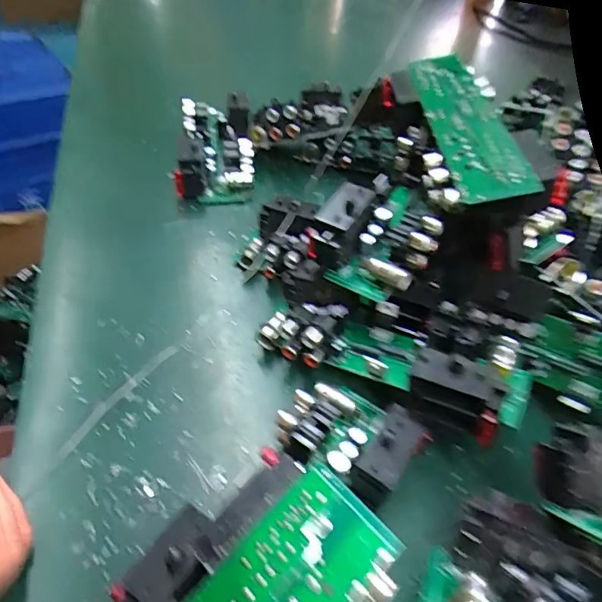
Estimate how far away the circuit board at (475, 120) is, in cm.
26.2
